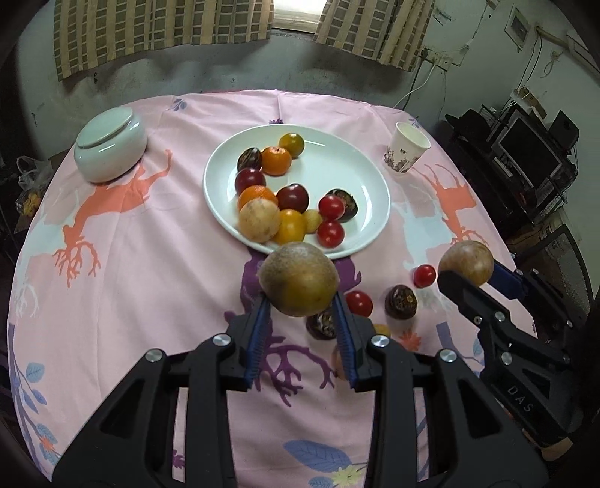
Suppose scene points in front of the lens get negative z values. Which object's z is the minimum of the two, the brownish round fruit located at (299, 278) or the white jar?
The white jar.

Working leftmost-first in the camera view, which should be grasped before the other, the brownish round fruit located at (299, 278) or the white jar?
The white jar.

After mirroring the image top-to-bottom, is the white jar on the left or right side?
Left.

